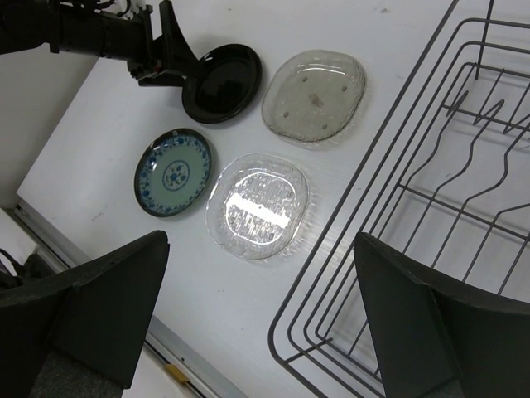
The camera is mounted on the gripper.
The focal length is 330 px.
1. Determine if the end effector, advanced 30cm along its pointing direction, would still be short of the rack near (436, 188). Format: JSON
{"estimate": false}
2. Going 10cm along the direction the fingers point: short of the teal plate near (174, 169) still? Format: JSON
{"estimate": true}
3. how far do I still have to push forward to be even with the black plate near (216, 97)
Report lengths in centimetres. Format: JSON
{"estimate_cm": 39}
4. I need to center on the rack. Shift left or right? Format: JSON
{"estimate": "right"}
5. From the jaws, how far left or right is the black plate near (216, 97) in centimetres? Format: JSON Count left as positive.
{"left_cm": 9}
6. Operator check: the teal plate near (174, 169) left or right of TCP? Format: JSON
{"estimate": "left"}
